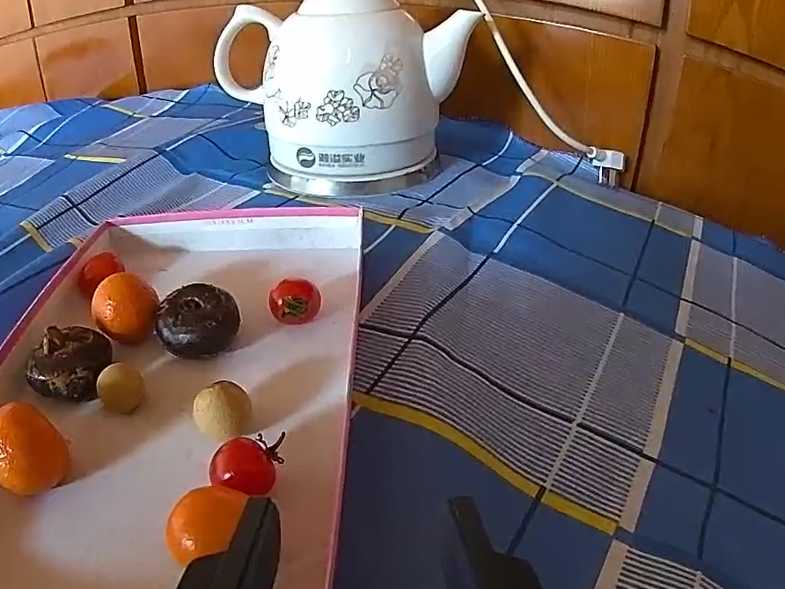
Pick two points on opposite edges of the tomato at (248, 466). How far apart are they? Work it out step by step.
Actual size ≈ 2.5 cm
Edges: (213, 456), (275, 474)
Apparent size = √((275 - 213)² + (474 - 456)²) = 65 px
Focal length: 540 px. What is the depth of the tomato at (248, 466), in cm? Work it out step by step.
Depth = focal length · actual size / apparent size = 540 · 2.5 / 65 = 20.8 cm
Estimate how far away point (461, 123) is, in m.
0.54
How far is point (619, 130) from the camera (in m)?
0.45
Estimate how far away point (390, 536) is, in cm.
19.9
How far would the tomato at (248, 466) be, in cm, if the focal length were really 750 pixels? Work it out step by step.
Depth = focal length · actual size / apparent size = 750 · 2.5 / 65 = 28.8 cm
